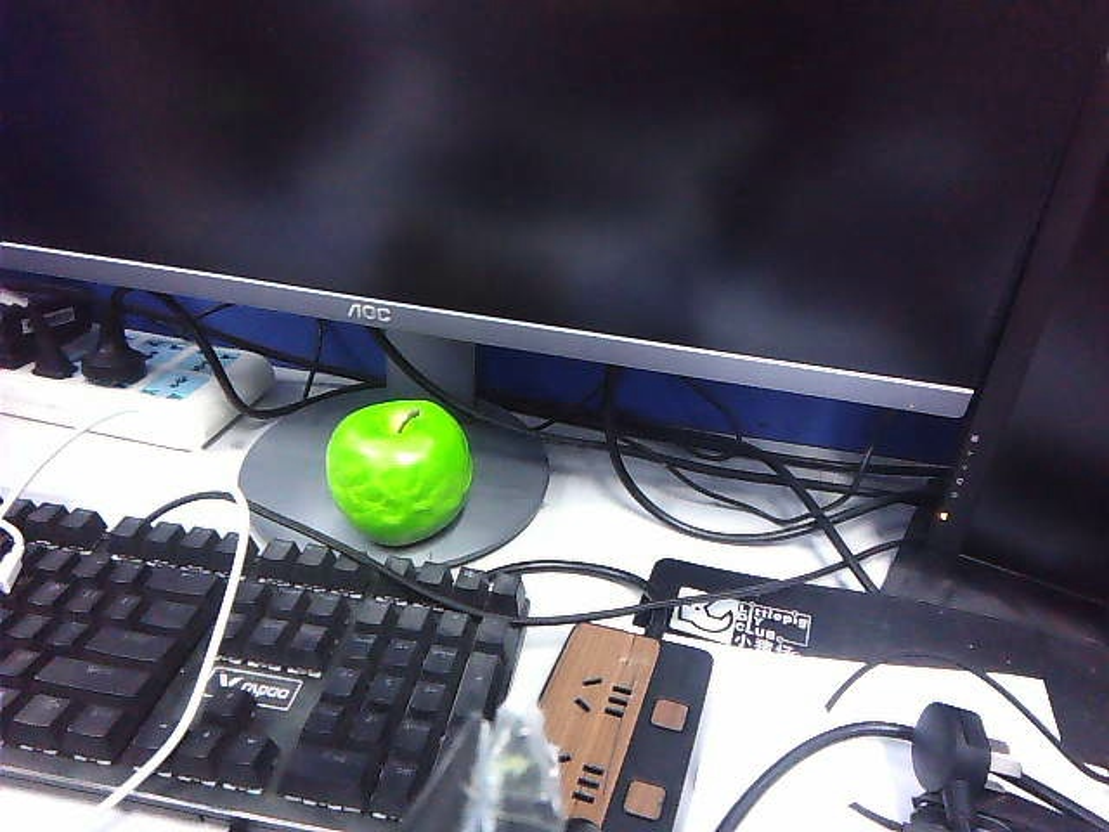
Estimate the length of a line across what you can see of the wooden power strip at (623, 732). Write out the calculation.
True size: about 6.4 cm
Endpoints: (545, 716), (694, 748)
Size in the image = sqrt((694 - 545)^2 + (748 - 716)^2) = 152 px
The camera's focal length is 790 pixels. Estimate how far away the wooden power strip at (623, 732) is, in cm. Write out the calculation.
Distance from the camera = focal length * true size / size in the image = 790 * 6.4 / 152 = 33.3 cm
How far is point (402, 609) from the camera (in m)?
0.38
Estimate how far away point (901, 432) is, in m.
0.58
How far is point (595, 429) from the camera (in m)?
0.59
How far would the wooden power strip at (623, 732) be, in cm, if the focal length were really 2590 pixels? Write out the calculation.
Distance from the camera = focal length * true size / size in the image = 2590 * 6.4 / 152 = 109.1 cm
